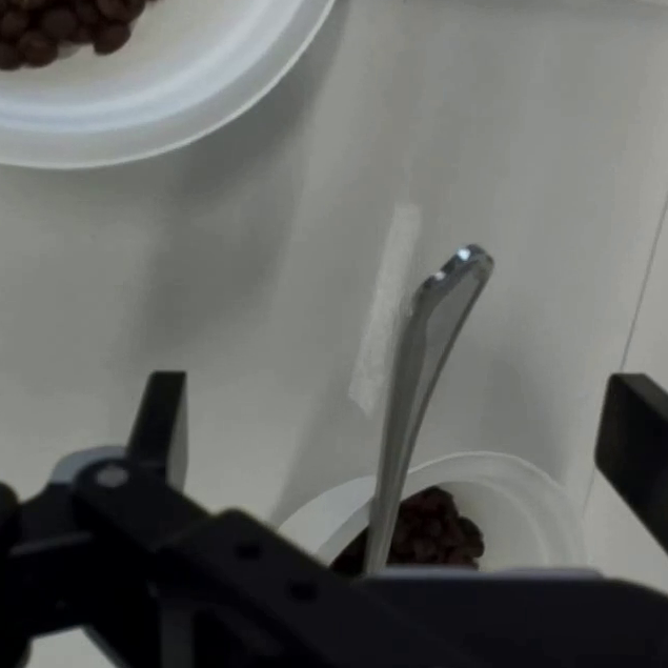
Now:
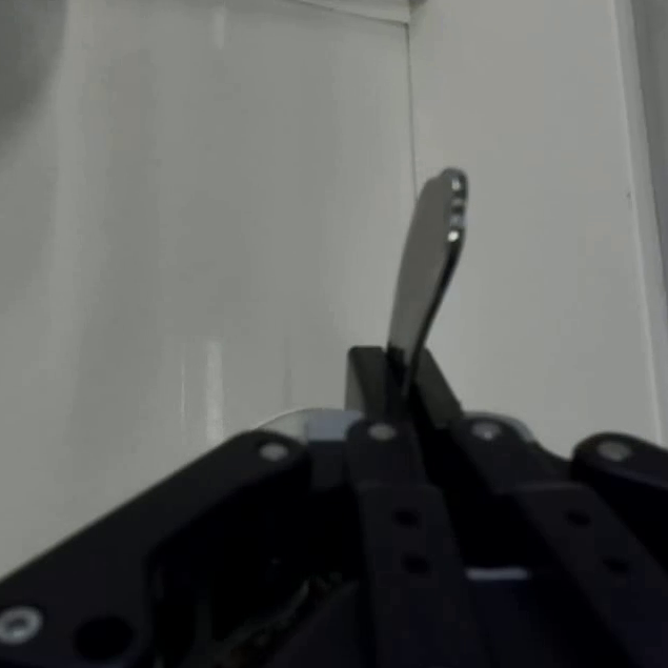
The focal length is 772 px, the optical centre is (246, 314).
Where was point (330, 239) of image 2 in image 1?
[555, 258]
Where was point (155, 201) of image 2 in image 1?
[388, 216]
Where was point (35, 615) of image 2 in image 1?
on the gripper
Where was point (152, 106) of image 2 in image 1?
[408, 118]
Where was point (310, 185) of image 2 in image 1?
[550, 202]
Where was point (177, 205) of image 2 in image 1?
[408, 221]
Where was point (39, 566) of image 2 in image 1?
on the gripper
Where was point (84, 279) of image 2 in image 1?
[306, 290]
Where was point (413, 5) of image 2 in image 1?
out of view
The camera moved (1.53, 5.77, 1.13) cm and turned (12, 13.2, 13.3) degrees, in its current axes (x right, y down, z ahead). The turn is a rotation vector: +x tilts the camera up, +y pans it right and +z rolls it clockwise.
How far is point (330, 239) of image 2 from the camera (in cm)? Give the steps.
Match in image 1: (555, 258)
Lens distortion: small
Corrected for the turn = (555, 258) rotated by (-12, -13.2, -13.3) degrees = (362, 372)
Disparity in y = 372 - 239 = 133 px
Pixels from centre = 372 - 314 = 58 px
Depth = (focal length · move down - pixels from centre · move ahead) / disparity = (772 · 5.77 - 58 · 1.13) / 133 = (4454.44 - 65.54) / 133 = 4388.9 / 133 = 33.0 cm
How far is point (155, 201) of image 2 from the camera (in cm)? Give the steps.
Match in image 1: (388, 216)
Lens distortion: small
Corrected for the turn = (388, 216) rotated by (-12, -13.2, -13.3) degrees = (202, 369)
Disparity in y = 369 - 201 = 168 px
Pixels from centre = 369 - 314 = 55 px
Depth = (focal length · move down - pixels from centre · move ahead) / disparity = (772 · 5.77 - 55 · 1.13) / 168 = (4454.44 - 62.15) / 168 = 4392.29 / 168 = 26.1 cm
